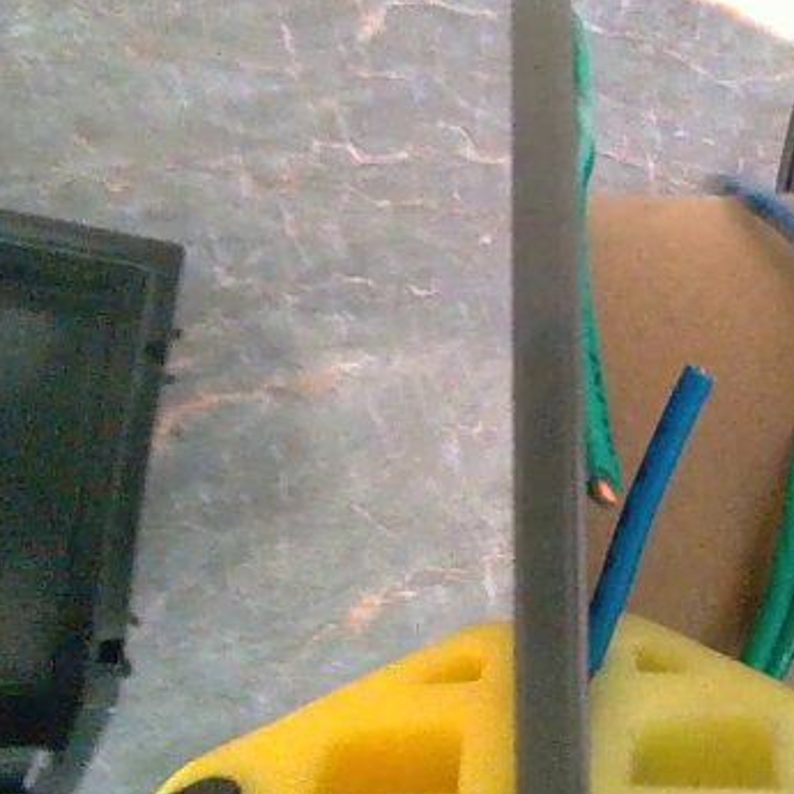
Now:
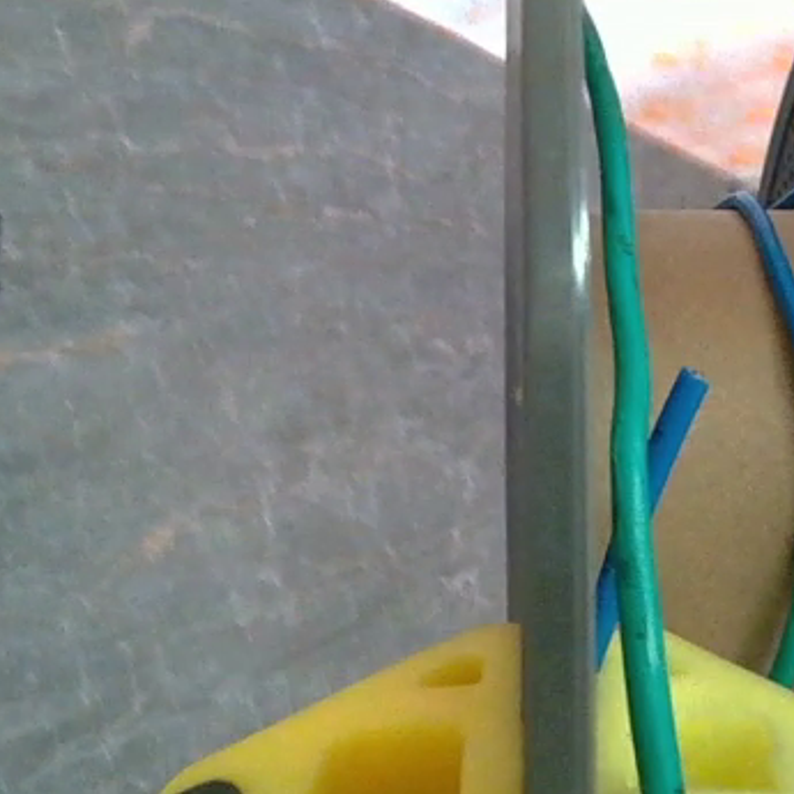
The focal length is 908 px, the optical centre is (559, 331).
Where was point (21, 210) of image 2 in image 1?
[236, 232]
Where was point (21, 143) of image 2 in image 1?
[239, 156]
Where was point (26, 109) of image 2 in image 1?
[246, 117]
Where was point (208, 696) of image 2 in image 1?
hidden
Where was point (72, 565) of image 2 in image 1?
[271, 632]
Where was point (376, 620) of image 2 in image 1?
hidden
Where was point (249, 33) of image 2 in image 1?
[495, 20]
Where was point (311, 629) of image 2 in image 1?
hidden
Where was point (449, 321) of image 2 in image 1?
hidden
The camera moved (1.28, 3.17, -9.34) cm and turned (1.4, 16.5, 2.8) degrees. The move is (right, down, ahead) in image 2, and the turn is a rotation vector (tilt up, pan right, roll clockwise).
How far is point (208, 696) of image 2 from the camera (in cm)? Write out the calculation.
Same point in image 1: hidden, so can't triangulate
Depth ≈ 44.7 cm
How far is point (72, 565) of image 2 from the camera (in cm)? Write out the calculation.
Same point in image 1: (271, 632)
Lens distortion: small
With the camera's turn undone = (271, 632) rotated by (-1.4, -16.5, -2.8) degrees = (-41, 727)
Disparity in y = 727 − 565 = 162 px
Pixels from centre = 727 − 331 = 396 px
Depth = (focal length × move down − pixels from centre × move ahead) / disparity = (908 × 3.17 − 396 × (-9.34)) / 162 = (2878.36 − (-3698.64)) / 162 = 6577 / 162 = 40.6 cm
